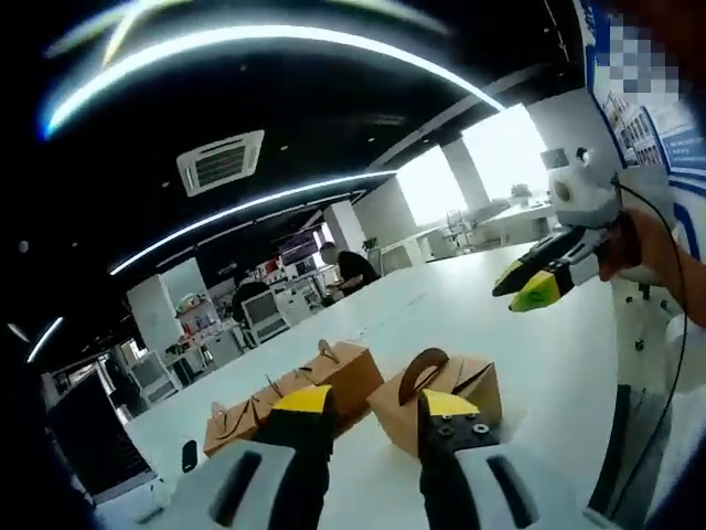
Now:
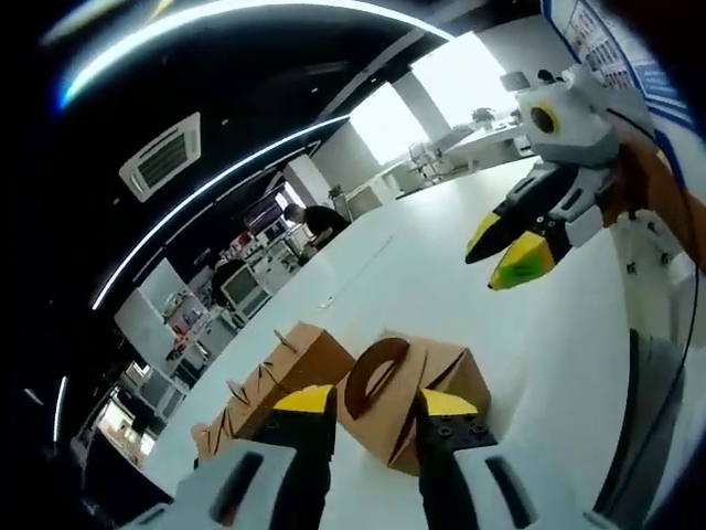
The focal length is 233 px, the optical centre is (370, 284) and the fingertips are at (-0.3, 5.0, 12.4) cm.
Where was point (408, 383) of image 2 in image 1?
[447, 385]
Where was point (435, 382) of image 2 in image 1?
[459, 388]
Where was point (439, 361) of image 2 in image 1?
[471, 370]
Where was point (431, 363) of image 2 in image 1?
[465, 371]
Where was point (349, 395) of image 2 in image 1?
[403, 387]
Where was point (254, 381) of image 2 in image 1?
[290, 380]
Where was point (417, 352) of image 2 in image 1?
[455, 363]
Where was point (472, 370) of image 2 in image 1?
[492, 382]
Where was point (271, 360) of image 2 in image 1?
[310, 366]
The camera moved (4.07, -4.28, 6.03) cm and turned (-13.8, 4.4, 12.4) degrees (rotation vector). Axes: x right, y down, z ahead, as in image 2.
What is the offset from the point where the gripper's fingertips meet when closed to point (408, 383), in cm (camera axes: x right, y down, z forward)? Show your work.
Match in image 1: (447, 385)
Lens distortion: large, but it mostly cancels out here
With the camera's turn undone = (447, 385) rotated by (13.8, -4.4, -12.4) degrees = (436, 307)
Disparity in y = 307 - 383 = -76 px
Pixels from centre = 307 - 284 = 23 px
Depth = (focal length · move down - pixels from centre · move ahead) / disparity = (233 · (-4.28) - 23 · 6.03) / (-76) = (-997.24 - 138.69) / (-76) = -1135.93 / (-76) = 14.9 cm
Right of the camera ≈ 2.7 cm
Down from the camera ≈ 6.8 cm
Offset = (right, down, depth) - fingertips = (2.7, 6.8, 14.9) - (-0.3, 5.0, 12.4) = (3.0, 1.8, 2.5) cm
Would closing now pinch that exact spot? no
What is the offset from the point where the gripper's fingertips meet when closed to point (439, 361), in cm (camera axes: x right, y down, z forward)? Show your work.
Match in image 1: (471, 370)
Lens distortion: large, but it mostly cancels out here
With the camera's turn undone = (471, 370) rotated by (13.8, -4.4, -12.4) degrees = (455, 290)
Disparity in y = 290 - 361 = -71 px
Pixels from centre = 290 - 284 = 6 px
Depth = (focal length · move down - pixels from centre · move ahead) / disparity = (233 · (-4.28) - 6 · 6.03) / (-71) = (-997.24 - 36.18) / (-71) = -1033.42 / (-71) = 14.6 cm
Right of the camera ≈ 4.6 cm
Down from the camera ≈ 5.1 cm
Offset = (right, down, depth) - fingertips = (4.6, 5.1, 14.6) - (-0.3, 5.0, 12.4) = (4.9, 0.1, 2.2) cm
Would closing now pinch that exact spot? no
